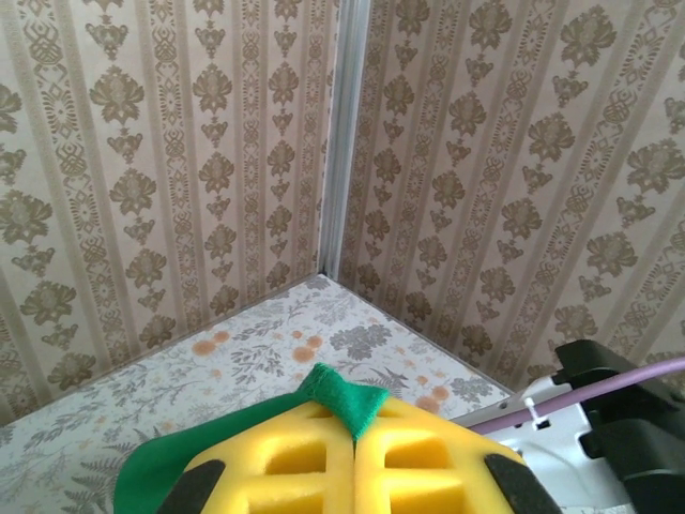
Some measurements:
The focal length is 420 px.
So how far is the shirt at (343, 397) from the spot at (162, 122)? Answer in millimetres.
621 mm
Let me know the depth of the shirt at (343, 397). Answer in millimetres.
83 mm
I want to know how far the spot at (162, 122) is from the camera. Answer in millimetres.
598 mm
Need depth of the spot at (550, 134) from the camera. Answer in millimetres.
610 mm
